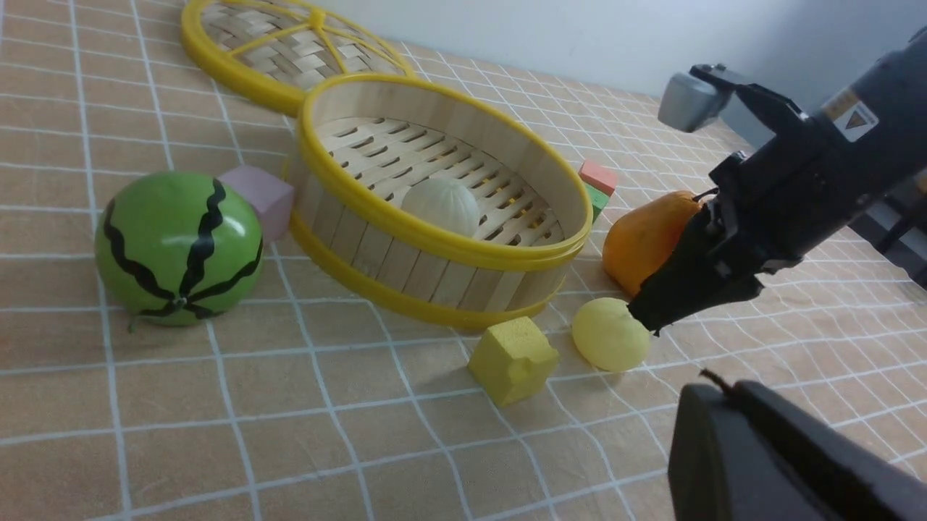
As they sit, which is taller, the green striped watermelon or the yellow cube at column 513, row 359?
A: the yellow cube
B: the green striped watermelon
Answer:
B
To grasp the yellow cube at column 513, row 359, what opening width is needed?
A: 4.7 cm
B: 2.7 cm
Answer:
A
